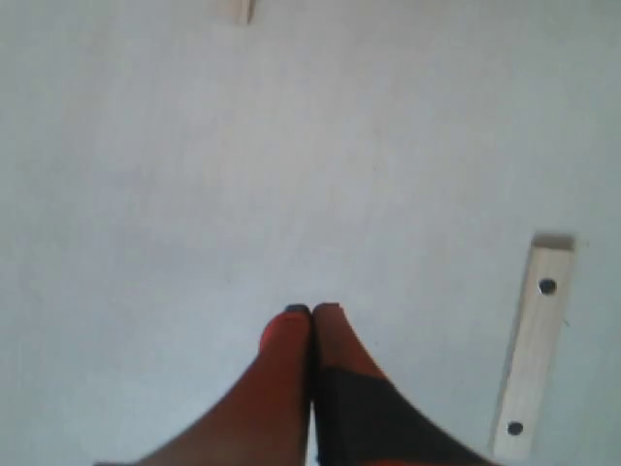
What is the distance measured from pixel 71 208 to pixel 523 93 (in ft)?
0.704

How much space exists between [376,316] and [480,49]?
129 mm

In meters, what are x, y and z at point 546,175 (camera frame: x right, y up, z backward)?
(0.105, 0.016, -0.212)

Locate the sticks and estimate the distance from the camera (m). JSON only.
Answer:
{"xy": [536, 349], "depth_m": 0.229}

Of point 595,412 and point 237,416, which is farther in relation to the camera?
point 595,412

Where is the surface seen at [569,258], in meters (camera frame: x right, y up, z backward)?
(0.118, -0.021, -0.219)

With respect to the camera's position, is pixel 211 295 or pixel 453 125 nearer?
pixel 453 125

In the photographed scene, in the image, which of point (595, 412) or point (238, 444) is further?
point (595, 412)

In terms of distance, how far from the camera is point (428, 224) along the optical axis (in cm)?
22.1

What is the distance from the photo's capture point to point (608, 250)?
21.6 centimetres

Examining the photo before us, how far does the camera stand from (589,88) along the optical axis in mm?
204

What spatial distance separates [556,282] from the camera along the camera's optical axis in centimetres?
22.1

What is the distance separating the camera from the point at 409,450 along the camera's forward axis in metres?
0.061

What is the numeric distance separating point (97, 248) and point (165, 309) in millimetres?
45

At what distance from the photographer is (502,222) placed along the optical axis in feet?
0.714

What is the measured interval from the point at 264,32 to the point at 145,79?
0.192ft

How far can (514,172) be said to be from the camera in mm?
213

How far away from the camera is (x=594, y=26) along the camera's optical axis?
0.656 feet
